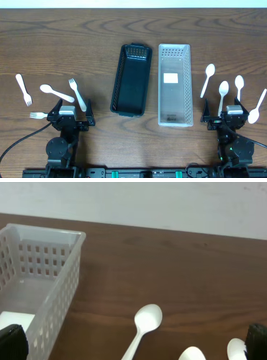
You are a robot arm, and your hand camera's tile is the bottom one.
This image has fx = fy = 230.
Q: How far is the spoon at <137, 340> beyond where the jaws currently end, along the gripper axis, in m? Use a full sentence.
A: The forward distance from the fingertips along the approach axis to the spoon at <137, 340> is 0.158m.
